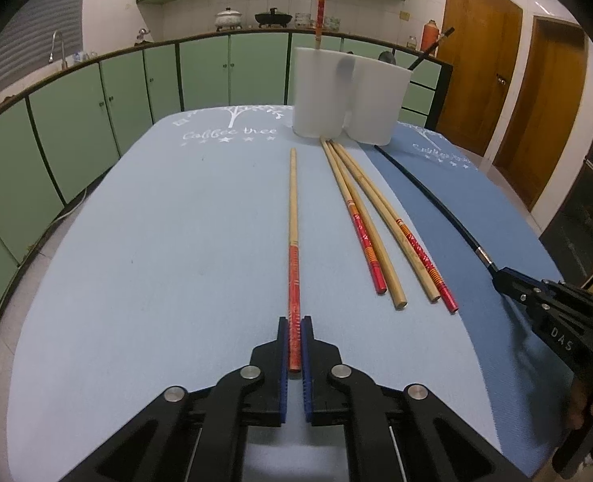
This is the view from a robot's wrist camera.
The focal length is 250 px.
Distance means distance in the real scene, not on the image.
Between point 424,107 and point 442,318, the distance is 197 cm.
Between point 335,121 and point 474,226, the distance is 21 cm.
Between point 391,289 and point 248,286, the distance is 9 cm.
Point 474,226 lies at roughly 21 cm from the camera.
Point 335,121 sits 30 cm from the camera.
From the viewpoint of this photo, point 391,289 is 15 cm away.
